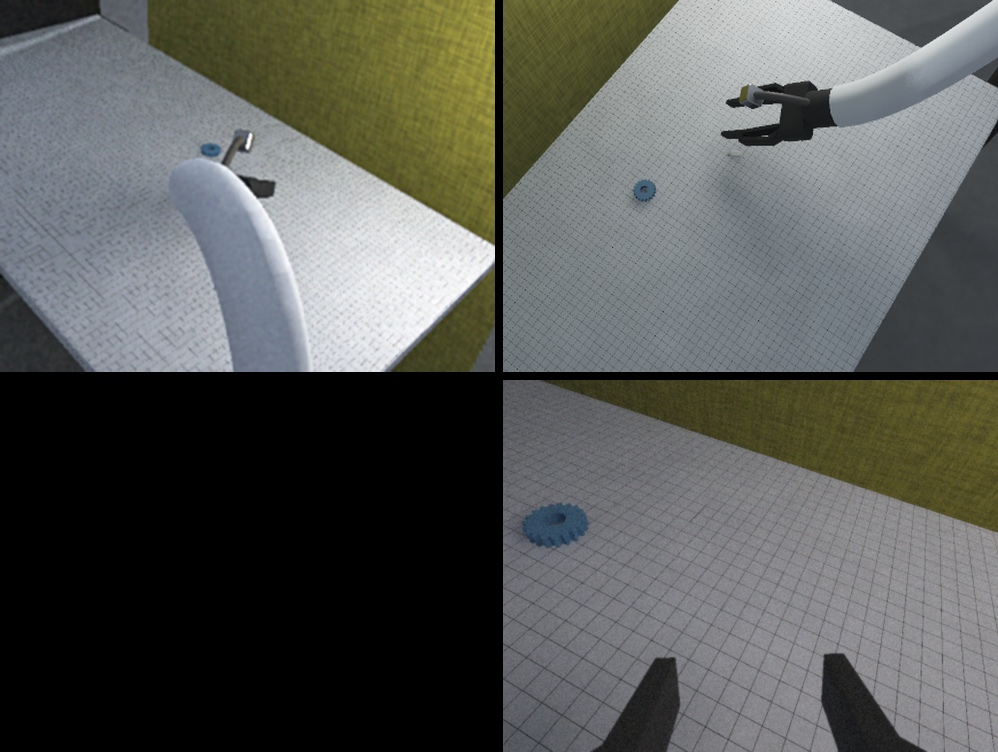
Operator: From this vantage point, how far off is the gear located at (551, 518)? In millimetres, please. No need to be exact.
Robot: About 227 mm.
Operator: How far is the point at (571, 732) from me, looking through this camera? In millimetres, please. No need to be exact.
Robot: About 140 mm.
Operator: Tell me the distance between the camera and the point at (679, 481). In millimetres, please. No need to be exact.
Robot: About 291 mm.
Operator: Tell me the distance between the camera and the point at (541, 680). In millimetres, please. No need to be exact.
Robot: About 154 mm.
Operator: Camera distance of the point at (858, 429)? In millimetres, please. No need to be exact.
Robot: About 470 mm.
